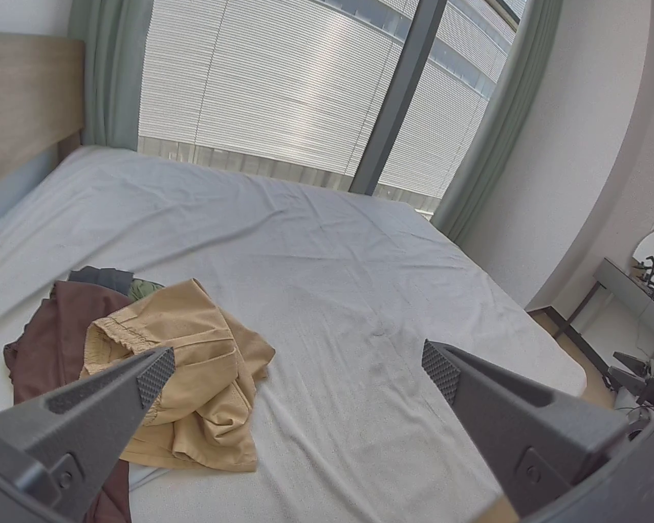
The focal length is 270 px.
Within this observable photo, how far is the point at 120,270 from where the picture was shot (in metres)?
0.454

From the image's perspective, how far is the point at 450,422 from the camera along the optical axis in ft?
1.759

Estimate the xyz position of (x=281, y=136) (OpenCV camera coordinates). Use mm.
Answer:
(-243, -680, 1331)

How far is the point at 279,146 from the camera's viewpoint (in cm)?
136.2

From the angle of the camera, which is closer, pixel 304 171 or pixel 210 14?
pixel 210 14

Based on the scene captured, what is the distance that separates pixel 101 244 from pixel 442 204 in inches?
80.72

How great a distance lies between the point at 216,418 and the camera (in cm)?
34.2

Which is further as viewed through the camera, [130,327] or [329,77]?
[329,77]

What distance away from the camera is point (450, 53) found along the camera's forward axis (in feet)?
4.300

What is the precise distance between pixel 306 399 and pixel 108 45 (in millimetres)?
1366

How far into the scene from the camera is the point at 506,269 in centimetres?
185.3

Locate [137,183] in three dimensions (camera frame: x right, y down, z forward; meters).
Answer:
(-0.683, -0.265, 0.782)

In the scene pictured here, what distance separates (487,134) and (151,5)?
2117 millimetres

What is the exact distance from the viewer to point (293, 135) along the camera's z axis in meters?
1.356

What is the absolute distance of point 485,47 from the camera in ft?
4.482

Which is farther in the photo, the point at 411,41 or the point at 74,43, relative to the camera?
the point at 411,41

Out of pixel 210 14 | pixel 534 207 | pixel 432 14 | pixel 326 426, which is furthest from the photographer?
pixel 534 207

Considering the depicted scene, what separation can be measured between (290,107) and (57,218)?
46.79 inches

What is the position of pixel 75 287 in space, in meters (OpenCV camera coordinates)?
(-0.434, 0.065, 0.346)

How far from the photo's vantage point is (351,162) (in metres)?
1.630

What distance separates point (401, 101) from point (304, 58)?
611 mm

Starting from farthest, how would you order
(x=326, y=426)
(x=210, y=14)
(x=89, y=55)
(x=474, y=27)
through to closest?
(x=474, y=27) → (x=210, y=14) → (x=89, y=55) → (x=326, y=426)

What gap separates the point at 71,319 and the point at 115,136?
100.3 centimetres
